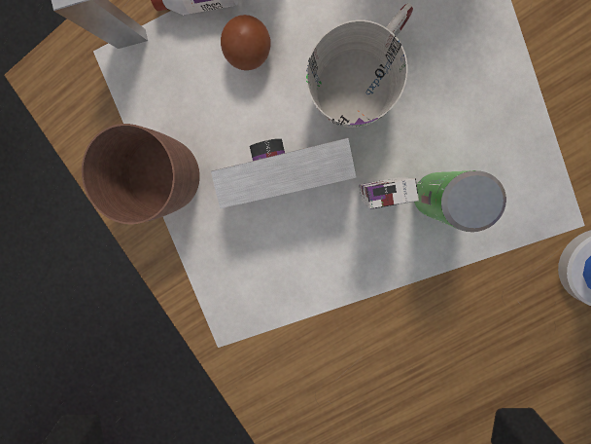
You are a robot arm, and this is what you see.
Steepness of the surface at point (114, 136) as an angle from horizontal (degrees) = 88
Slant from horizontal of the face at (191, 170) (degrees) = 85
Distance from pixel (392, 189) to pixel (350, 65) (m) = 0.182
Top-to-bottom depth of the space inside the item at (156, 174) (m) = 0.087
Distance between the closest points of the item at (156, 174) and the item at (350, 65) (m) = 0.156
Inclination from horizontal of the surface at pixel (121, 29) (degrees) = 90
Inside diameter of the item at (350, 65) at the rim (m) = 0.096
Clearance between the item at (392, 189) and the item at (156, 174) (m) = 0.196
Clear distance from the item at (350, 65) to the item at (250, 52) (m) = 0.057
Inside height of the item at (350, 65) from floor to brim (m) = 0.071
